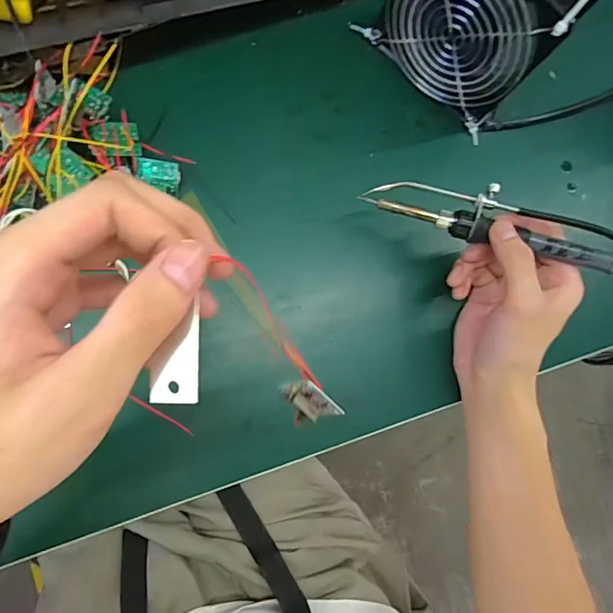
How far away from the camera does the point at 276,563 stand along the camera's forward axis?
411 millimetres

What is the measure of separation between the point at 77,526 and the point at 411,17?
43.6 centimetres

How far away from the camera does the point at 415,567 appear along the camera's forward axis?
107.6 centimetres

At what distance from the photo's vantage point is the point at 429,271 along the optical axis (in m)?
0.409

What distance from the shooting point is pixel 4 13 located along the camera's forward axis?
0.988ft

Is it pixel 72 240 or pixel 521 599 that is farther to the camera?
pixel 521 599

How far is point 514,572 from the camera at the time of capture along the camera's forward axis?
0.355 m

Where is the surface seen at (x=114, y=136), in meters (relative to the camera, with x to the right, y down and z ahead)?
(-0.145, -0.125, 0.342)

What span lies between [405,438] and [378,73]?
88.5 centimetres

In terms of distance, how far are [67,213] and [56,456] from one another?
0.076 metres

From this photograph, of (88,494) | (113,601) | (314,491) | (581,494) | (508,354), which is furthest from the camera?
(581,494)

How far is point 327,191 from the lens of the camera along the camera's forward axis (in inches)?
16.30

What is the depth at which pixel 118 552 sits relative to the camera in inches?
16.43

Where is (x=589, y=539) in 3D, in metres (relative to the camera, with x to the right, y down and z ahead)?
(0.736, 0.619, 1.244)

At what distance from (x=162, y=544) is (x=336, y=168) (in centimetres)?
38.6

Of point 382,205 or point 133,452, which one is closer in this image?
point 133,452

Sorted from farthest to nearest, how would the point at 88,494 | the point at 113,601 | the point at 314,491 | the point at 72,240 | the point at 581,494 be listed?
the point at 581,494 → the point at 314,491 → the point at 113,601 → the point at 88,494 → the point at 72,240

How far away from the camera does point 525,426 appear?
345 millimetres

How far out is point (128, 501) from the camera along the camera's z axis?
0.302 meters

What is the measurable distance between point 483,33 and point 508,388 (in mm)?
252

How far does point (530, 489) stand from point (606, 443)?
3.659 feet

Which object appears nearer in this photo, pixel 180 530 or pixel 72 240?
pixel 72 240

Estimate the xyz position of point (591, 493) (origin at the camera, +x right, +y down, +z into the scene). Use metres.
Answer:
(0.733, 0.495, 1.242)
